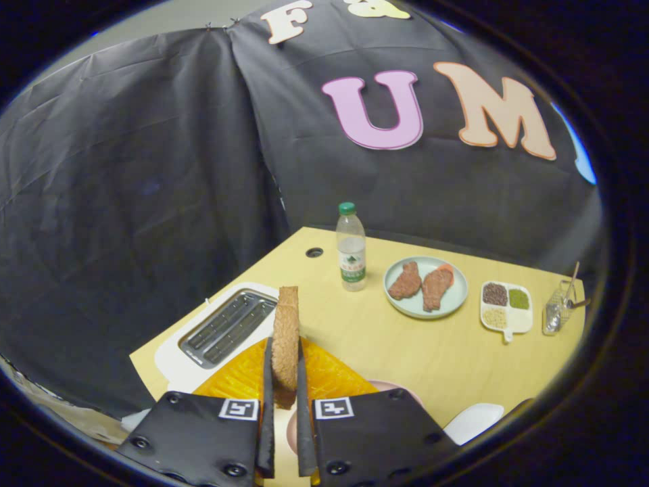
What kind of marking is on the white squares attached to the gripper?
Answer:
Black-and-white square marker patterns
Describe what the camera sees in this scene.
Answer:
A gripper with black and orange fingers holds a brown, bread-like slice above a light wood-coloured table. On the table are a bottle with a green cap, a plate with two brown pieces that look like meat, a divided white dish, a clear container and a white appliance or tray with a dark, slotted top. Black fabric hangs behind the table, with large colourful letters on it.
Measured from the camera, is the point at (279, 150) farther than the point at (416, 391)? Yes or no?
Answer:
Yes.
How much distance separates the camera from the wooden table at (410, 352)?
Answer:
33.3 centimeters.
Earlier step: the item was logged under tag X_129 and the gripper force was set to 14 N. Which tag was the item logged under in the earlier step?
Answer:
X_129
closer to camera: the point at (257, 139) or the point at (389, 385)?
Answer:
The point at (389, 385).
How far does the camera sit from the point at (395, 189)?
Answer:
66.1 centimeters.
